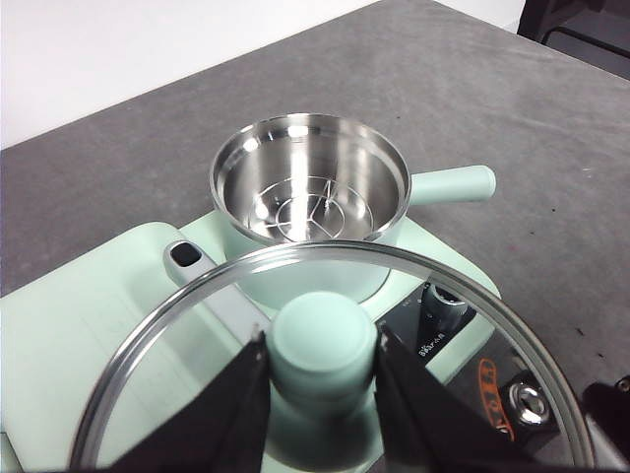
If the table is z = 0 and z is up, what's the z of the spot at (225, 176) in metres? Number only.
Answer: 0.134
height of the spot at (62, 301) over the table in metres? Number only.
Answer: 0.085
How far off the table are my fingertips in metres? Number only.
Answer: 0.259
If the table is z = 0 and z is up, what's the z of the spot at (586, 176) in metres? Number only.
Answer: 0.000
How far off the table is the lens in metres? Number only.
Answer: 0.371
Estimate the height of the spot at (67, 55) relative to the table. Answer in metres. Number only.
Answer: 0.085
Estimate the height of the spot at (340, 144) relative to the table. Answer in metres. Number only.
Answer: 0.126
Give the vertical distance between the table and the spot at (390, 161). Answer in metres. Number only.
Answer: 0.139
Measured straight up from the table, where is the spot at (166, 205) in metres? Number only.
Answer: 0.000
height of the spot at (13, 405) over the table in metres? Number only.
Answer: 0.085
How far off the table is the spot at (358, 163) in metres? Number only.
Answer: 0.116
